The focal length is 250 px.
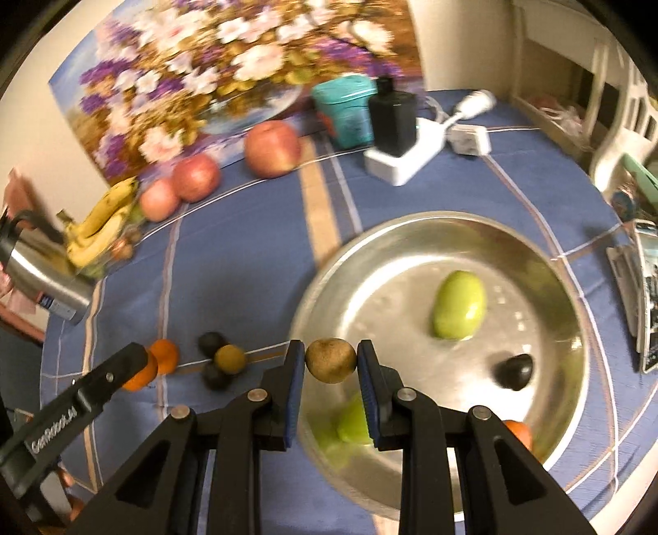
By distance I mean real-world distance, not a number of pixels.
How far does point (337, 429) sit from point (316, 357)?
0.256 feet

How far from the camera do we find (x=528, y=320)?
16.1 centimetres

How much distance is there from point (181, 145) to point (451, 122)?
42.4cm

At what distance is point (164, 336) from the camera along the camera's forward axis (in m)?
0.241

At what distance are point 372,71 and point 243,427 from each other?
0.426 metres

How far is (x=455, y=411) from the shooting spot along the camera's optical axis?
2.82 inches

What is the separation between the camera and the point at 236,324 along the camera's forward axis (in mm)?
225

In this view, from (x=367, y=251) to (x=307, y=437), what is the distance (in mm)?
144

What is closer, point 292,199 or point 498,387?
point 498,387

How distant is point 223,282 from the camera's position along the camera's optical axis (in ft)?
0.822

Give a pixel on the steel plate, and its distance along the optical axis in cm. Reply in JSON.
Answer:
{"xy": [370, 243], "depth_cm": 19.7}

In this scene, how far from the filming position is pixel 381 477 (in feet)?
0.437

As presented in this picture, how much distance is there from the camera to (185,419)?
0.062 meters

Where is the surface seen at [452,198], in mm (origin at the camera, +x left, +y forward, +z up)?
(-132, 234, 89)

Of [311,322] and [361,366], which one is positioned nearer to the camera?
[361,366]

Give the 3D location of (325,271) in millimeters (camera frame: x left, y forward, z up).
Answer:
(2, 192, 8)

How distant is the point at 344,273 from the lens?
197 millimetres

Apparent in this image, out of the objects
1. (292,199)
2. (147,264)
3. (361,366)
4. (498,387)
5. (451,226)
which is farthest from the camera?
(147,264)
